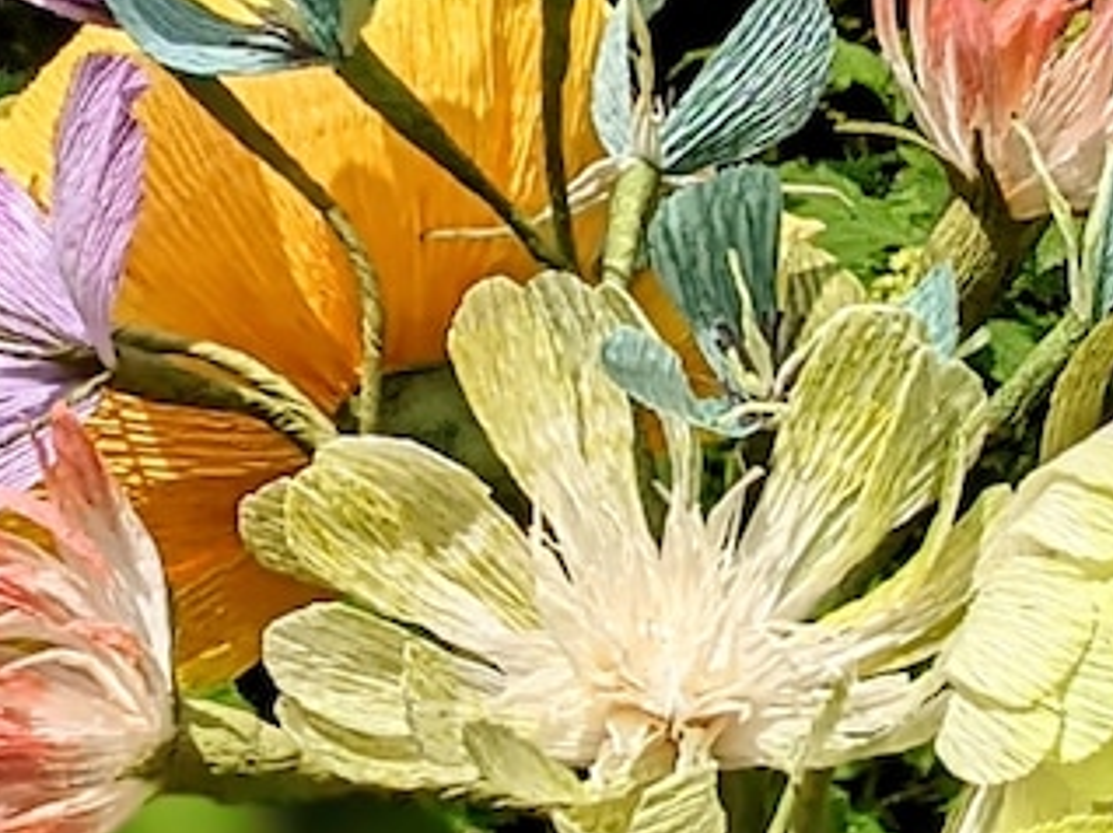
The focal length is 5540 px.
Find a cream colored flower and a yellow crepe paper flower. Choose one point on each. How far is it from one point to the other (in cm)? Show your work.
Cream colored flower: pixel (617, 589), depth ~ 77.6 cm
Yellow crepe paper flower: pixel (271, 232), depth ~ 83.1 cm
Difference in the image plane ~ 7.5 cm
Depth difference = 83.1 - 77.6 = 5.5 cm
Total distance = sqrt(difference in the image plane**2 + depth difference**2) = sqrt(7.5**2 + 5.5**2) = 9.3 cm
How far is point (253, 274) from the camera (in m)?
0.831
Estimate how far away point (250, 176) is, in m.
0.831
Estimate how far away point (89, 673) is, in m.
0.792
